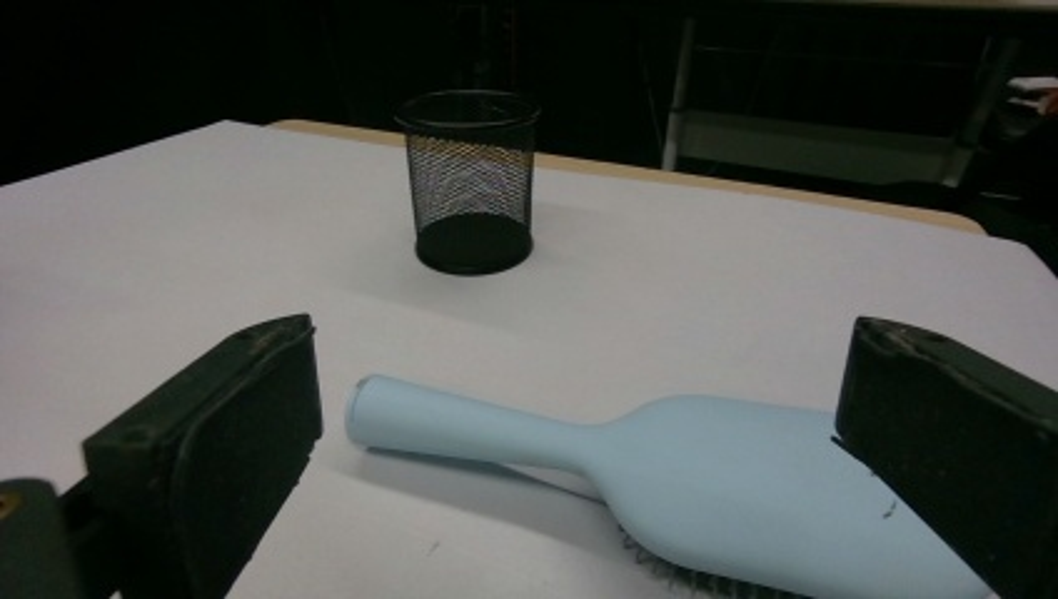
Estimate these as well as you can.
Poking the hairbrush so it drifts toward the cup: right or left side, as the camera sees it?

Right

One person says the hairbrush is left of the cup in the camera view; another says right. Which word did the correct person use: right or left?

Right

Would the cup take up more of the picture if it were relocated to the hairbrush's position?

Yes

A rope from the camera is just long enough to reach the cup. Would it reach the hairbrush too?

Yes

